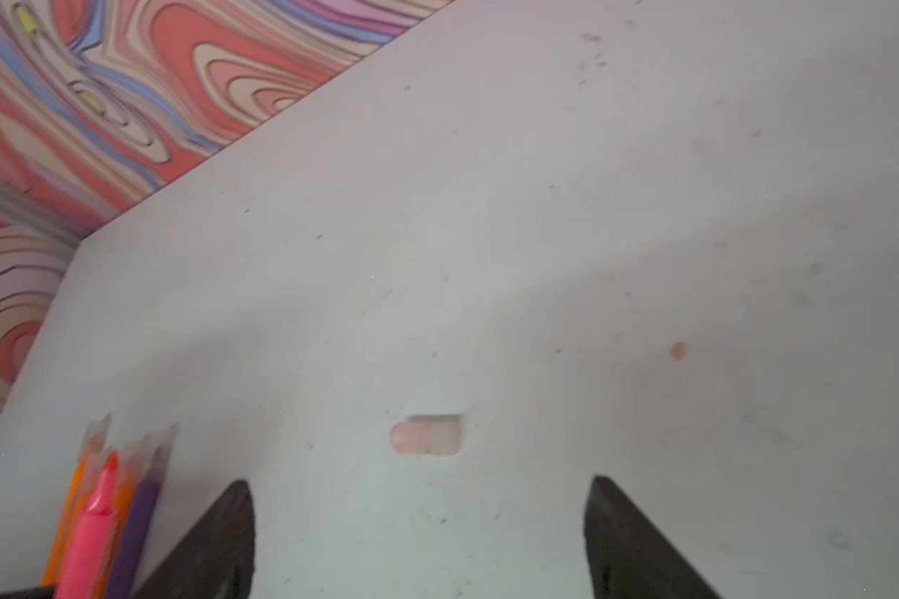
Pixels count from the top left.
Which half of the picture (left or right) would you mask so that the purple pen located at (148,492) disappears?
Left.
Poking the pink pen located at (91,537) so it moves toward the image's vertical centre line: left or right side?
Left.
If a tag for the gripper must sit beside it facing away from the purple pen located at (148,492), should it go on the gripper's left or right side?
Right.
